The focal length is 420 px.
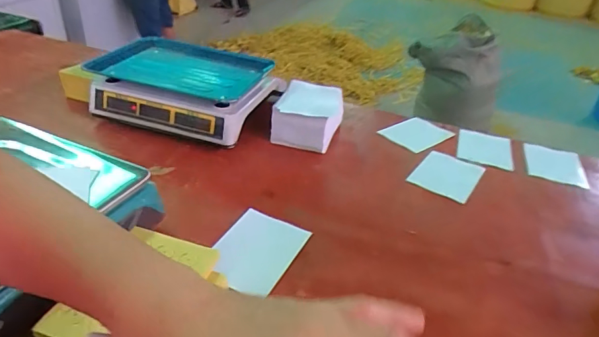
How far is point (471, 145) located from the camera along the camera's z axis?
35.81 inches

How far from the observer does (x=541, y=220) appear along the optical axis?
2.341ft

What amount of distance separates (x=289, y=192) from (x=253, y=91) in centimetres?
22.8

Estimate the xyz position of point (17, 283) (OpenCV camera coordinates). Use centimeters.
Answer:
(-18.1, 7.4, 26.9)

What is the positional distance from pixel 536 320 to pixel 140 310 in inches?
19.71

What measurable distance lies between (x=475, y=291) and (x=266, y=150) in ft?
1.467

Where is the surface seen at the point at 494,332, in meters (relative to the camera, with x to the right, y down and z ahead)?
(0.233, 0.195, 0.500)

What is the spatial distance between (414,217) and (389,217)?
0.047 metres

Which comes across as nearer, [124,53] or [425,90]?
[124,53]

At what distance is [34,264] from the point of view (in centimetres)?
25.2

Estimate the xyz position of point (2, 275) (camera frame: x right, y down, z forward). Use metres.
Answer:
(-0.193, 0.069, 0.272)

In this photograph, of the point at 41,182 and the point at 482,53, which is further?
the point at 482,53

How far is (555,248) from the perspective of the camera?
65.4 cm

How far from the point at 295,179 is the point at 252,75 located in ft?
0.889

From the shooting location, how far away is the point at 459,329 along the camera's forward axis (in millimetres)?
490

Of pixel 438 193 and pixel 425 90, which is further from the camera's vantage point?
pixel 425 90

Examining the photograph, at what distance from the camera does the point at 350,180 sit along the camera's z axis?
76.5cm

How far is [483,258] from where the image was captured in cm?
60.8

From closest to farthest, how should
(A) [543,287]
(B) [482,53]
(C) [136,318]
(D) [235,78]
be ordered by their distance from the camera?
1. (C) [136,318]
2. (A) [543,287]
3. (D) [235,78]
4. (B) [482,53]

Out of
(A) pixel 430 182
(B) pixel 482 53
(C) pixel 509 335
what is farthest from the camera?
(B) pixel 482 53

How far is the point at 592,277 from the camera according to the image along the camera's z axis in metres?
0.607

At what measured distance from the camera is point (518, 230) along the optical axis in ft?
2.244

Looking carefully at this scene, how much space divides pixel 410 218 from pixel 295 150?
26.6cm
